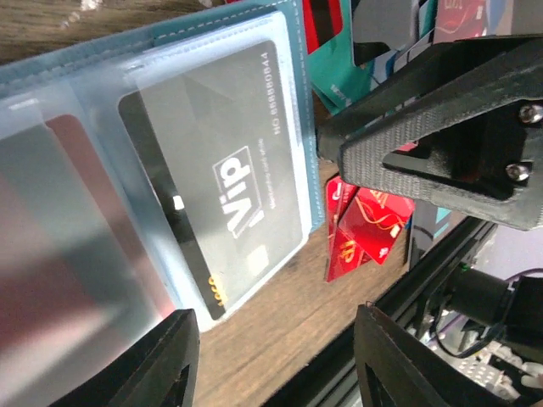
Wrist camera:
toward the black VIP credit card at (208, 131), the camera-relative depth direction for the red card at (376, 216): closer
Carrying the black VIP credit card at (208, 131) to the red card at (376, 216) means a horizontal move to the right in the frame.
Gripper direction (vertical, image) to get closer to the black VIP credit card at (208, 131): up.
Along the image's vertical axis, the red card at (376, 216) is displaced from the black VIP credit card at (208, 131) in this direction: down.
